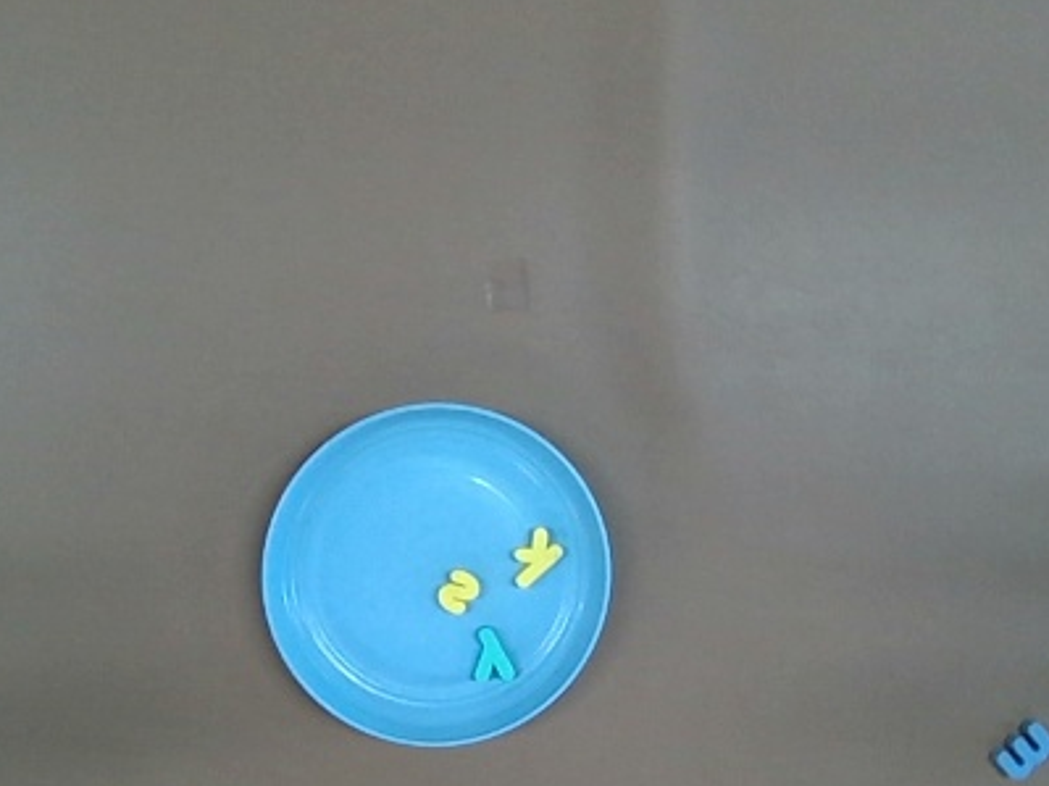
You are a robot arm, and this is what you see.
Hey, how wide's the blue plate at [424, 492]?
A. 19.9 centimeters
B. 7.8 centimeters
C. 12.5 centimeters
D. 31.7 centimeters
A
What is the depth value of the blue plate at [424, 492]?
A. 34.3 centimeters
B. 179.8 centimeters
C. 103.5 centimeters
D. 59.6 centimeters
D
